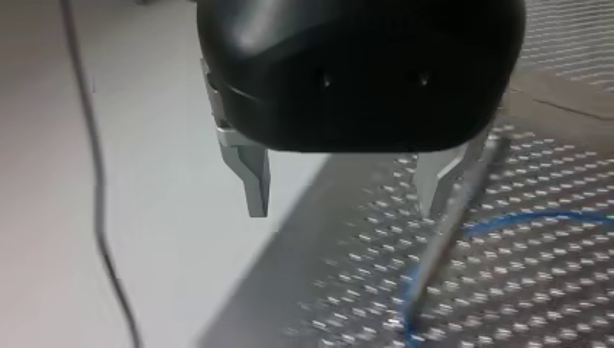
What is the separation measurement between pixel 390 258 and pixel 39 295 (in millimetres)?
240

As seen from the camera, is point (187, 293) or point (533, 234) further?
point (533, 234)

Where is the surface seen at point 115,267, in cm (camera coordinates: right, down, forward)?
(-13.8, 5.6, 30.9)

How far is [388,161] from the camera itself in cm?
40.0

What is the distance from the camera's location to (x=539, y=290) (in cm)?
31.7

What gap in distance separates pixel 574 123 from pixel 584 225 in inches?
5.74

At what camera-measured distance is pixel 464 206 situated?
20.3 centimetres

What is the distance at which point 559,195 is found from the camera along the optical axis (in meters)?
0.386

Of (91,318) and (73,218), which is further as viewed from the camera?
(73,218)

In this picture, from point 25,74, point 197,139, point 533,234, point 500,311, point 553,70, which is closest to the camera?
point 500,311

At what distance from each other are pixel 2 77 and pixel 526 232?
1.718 feet

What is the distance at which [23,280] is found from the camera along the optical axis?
11.67 inches

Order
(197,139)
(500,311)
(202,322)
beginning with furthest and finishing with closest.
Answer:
(197,139), (500,311), (202,322)

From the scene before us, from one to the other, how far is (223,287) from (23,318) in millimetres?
125

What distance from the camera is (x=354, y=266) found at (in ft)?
1.047

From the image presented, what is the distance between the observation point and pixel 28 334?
272 mm

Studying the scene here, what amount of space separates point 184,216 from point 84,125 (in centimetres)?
15.8

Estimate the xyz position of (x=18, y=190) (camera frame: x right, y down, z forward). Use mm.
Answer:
(-233, 2, 350)

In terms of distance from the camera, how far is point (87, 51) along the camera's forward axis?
0.503 meters

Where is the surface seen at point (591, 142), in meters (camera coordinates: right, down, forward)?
(0.279, -0.045, 0.440)

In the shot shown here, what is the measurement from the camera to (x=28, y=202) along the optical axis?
343mm

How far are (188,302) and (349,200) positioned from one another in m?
0.148

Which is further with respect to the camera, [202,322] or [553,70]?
[553,70]
